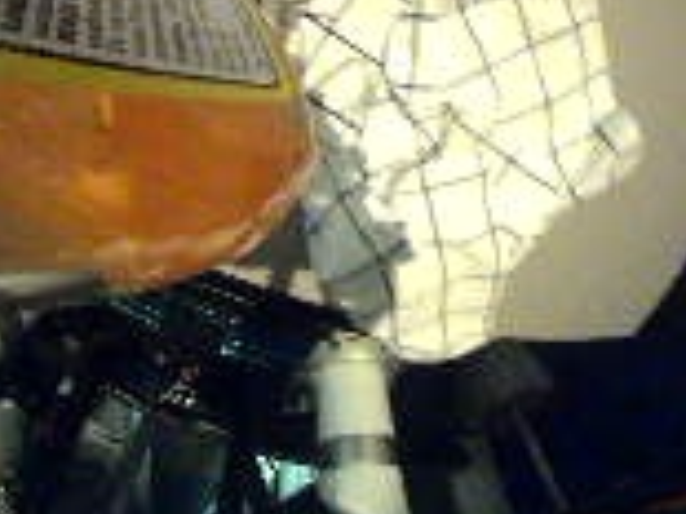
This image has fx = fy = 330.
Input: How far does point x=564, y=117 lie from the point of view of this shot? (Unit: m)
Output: Close to 0.280m.
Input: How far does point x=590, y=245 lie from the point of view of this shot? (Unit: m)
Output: Close to 0.398m.
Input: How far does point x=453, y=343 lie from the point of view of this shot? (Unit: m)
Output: Close to 0.415m.
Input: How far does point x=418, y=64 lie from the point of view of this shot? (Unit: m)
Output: Close to 0.234m.
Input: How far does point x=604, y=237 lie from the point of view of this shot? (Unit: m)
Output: Close to 0.394m.
